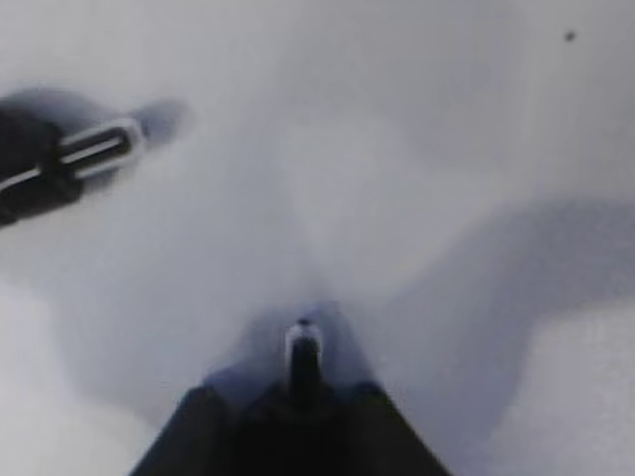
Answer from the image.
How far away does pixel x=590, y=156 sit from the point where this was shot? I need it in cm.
About 10.5 centimeters from the camera.
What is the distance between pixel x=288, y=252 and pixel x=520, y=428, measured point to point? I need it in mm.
That's roughly 43 millimeters.
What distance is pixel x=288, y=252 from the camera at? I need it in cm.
Estimated at 11.1 centimeters.
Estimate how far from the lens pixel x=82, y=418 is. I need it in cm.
Approximately 12.1 centimeters.
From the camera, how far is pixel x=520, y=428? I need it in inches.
Somewhere near 4.7 inches.
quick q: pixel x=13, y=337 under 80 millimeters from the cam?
no
